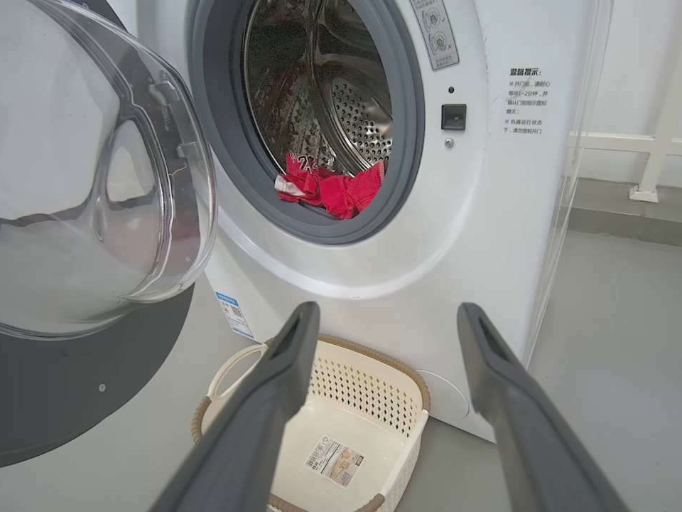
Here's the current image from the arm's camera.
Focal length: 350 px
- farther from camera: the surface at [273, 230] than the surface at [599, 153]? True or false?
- false
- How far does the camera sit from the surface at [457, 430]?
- Roughly 54.2 centimetres from the viewpoint.
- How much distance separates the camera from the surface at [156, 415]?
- 68.6 centimetres from the camera.
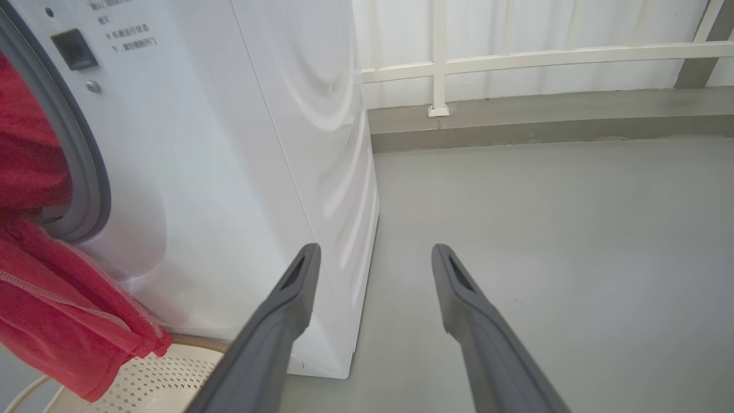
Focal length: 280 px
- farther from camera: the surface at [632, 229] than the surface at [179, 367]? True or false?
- true
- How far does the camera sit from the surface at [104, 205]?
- Roughly 27.0 centimetres from the viewpoint.
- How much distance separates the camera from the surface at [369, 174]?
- 63.0 centimetres from the camera.
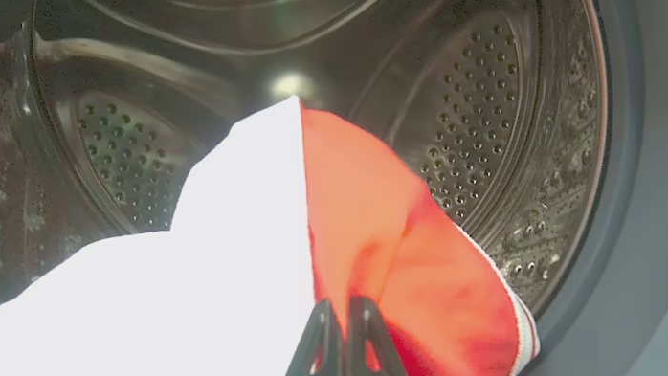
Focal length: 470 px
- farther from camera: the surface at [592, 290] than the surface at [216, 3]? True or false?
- false
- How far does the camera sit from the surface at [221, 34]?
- Roughly 46.4 centimetres from the viewpoint.
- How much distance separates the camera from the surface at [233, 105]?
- 48.7 centimetres from the camera.
